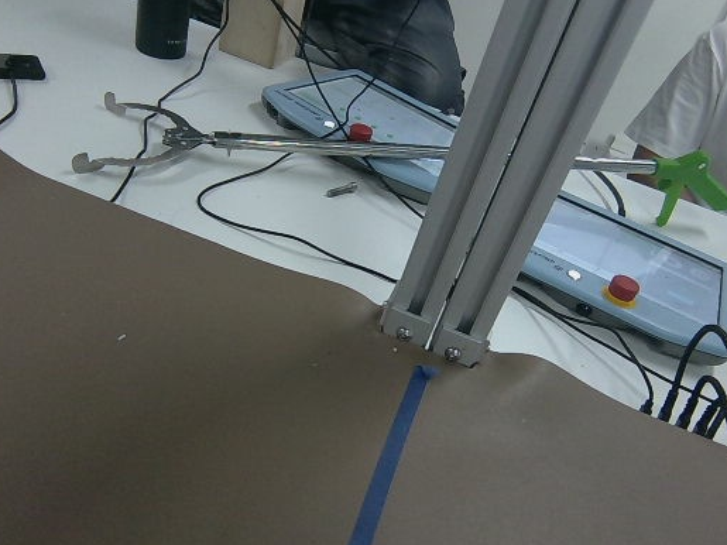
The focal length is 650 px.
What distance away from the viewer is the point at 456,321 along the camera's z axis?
1.308 ft

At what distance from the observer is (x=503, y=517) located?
33.5 centimetres

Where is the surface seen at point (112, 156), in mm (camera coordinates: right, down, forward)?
(-270, -125, 713)

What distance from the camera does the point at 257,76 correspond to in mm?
987

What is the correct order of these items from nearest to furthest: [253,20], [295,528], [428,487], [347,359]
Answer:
[295,528] → [428,487] → [347,359] → [253,20]

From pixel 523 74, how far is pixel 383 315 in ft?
0.569

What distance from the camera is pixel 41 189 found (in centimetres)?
45.6

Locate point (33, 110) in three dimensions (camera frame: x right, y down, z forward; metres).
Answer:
(-0.369, -0.181, 0.744)

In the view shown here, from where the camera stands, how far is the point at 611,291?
667 mm

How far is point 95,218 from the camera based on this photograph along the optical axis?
1.461 ft

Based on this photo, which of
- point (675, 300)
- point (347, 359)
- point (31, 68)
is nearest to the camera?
point (347, 359)

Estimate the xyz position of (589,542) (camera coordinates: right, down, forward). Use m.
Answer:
(0.117, 0.140, 0.335)

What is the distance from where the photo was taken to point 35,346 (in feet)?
1.145

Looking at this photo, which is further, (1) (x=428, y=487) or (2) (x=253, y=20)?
(2) (x=253, y=20)

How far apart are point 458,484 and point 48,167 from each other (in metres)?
0.534

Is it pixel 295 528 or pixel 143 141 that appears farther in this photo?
pixel 143 141

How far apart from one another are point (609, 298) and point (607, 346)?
5.6cm

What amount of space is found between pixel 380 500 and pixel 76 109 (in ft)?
2.096

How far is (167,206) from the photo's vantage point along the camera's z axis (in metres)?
0.665

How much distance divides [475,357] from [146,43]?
0.755m

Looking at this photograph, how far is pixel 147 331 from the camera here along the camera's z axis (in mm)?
377

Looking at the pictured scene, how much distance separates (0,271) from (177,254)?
0.102m
